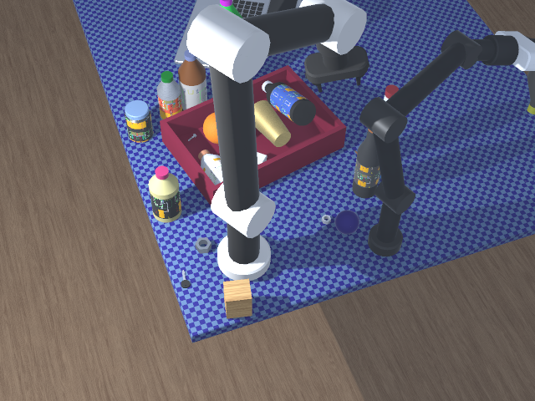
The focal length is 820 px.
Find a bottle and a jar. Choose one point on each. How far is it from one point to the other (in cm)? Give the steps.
Bottle: at (165, 195), depth ≈ 184.7 cm
Jar: at (138, 121), depth ≈ 201.5 cm
Offset across the image ≈ 20.3 cm
Depth offset = 201.5 − 184.7 = 16.8 cm
Distance = √(offset across the image² + depth offset²) = √(20.3² + 16.8²) = 26.4 cm
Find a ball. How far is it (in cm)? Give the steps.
Position in the image: (347, 221)
Opposite edges: (335, 222), (359, 222)
Span in the image = 359 − 335 = 24 px
Physical span ≈ 5.3 cm
Depth = focal length × physical span / span in the image = 820 × 5.3 / 24 = 181.1 cm
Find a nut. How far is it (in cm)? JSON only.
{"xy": [204, 248], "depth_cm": 186.3}
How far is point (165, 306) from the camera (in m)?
2.597
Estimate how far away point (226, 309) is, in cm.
174.1
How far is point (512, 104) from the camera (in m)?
2.180
